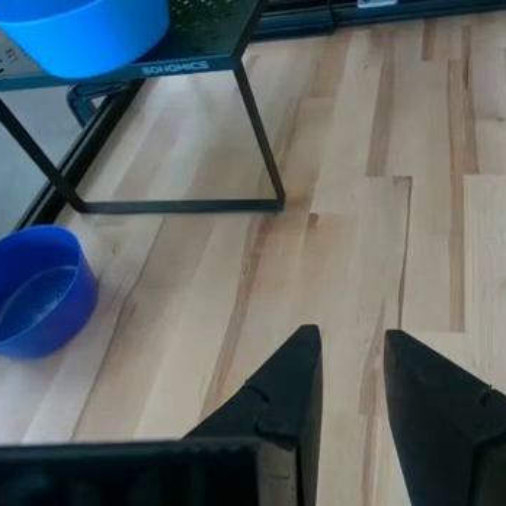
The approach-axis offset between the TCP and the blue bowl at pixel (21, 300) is 0.286 metres.
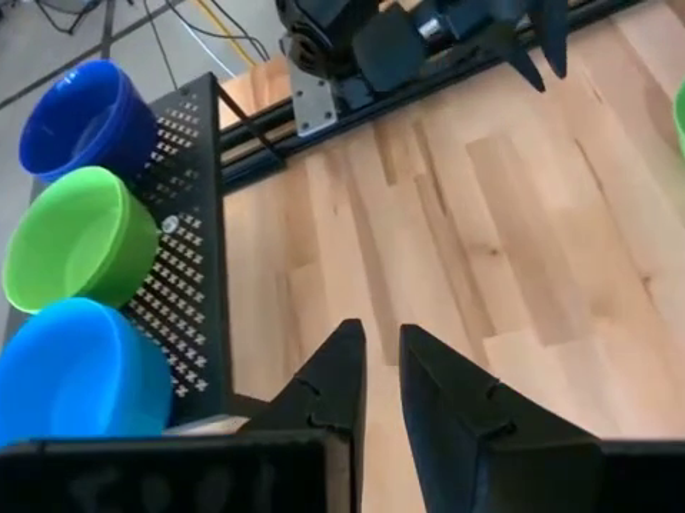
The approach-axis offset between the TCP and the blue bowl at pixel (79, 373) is 0.189 metres.
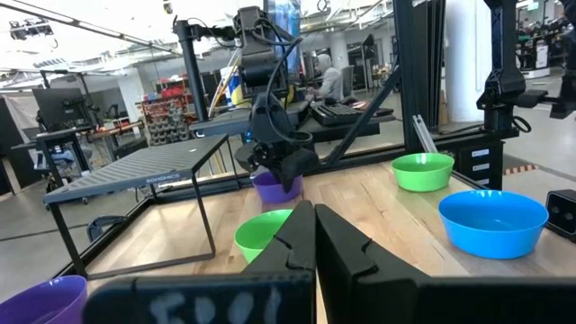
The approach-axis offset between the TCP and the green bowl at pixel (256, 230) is 0.306 metres.
